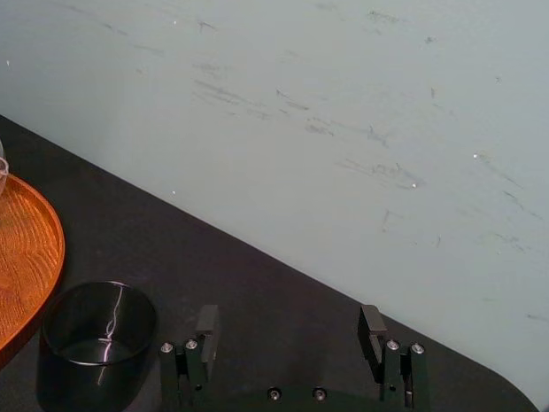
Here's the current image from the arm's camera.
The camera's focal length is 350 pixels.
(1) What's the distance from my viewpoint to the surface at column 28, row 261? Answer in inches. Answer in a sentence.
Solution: The depth is 11.7 in.
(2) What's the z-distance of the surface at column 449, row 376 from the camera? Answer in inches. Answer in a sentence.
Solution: It's about 13.8 in away.
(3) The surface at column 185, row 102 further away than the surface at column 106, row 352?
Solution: yes
